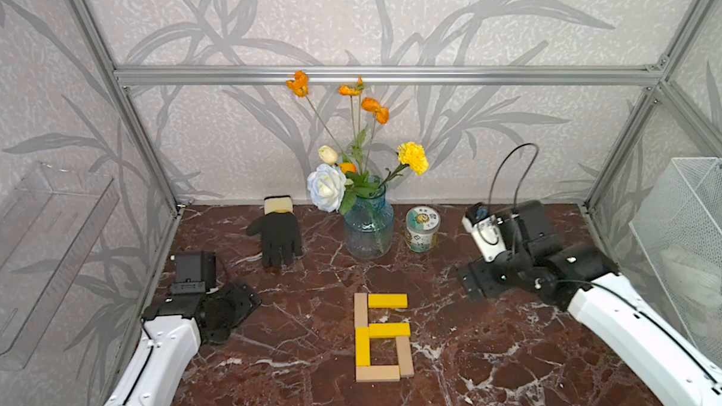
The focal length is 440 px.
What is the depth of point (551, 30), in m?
0.915
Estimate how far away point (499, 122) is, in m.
1.090
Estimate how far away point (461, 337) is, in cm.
97.4
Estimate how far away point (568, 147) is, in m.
1.139
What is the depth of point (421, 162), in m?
0.913
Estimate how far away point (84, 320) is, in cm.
90.5
